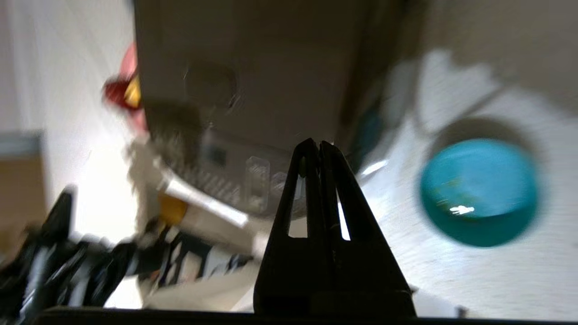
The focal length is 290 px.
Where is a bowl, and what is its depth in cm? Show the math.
Pixel: (479, 192)
Edge pixels: (479, 139), (479, 247)
Apparent span = 247 - 139 = 108 px
True span ~ 11.7 cm
Distance from the camera = focal length * true span / apparent span = 290 * 11.7 / 108 = 31.4 cm
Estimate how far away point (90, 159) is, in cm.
90.4
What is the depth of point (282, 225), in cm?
9.1
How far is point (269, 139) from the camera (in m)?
0.24
